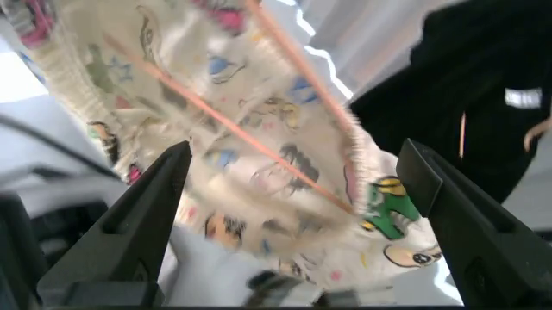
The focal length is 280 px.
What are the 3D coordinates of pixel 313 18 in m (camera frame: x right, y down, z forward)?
(0.205, -0.723, 1.485)

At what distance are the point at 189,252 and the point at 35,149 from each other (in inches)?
24.75

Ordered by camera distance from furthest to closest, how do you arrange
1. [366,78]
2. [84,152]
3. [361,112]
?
1. [366,78]
2. [84,152]
3. [361,112]

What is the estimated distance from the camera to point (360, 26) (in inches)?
50.72

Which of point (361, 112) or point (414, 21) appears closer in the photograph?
point (361, 112)

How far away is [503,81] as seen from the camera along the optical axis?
34.8 centimetres

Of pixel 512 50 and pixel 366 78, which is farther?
pixel 366 78

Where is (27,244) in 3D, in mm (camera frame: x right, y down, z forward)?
(-288, 106, 317)

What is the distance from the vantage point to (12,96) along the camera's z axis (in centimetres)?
95.8

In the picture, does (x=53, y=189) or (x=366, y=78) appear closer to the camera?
(x=53, y=189)

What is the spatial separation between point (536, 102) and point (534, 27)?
0.116 m

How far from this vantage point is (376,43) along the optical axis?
1249mm

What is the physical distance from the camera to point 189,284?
0.981 metres

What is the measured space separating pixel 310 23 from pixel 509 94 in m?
1.361

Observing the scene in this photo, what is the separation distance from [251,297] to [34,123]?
0.969 meters

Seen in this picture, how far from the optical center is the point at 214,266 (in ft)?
3.386

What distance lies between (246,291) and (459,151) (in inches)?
36.31

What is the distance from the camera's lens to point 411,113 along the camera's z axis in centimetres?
47.1

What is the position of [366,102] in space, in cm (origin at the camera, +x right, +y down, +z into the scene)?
(20.7, -11.5, 62.9)

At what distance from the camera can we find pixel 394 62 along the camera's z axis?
1208mm

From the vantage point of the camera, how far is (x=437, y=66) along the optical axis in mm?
470

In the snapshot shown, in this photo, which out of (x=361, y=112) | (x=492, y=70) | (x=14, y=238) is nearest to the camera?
(x=14, y=238)

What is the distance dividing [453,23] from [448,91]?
0.176 metres
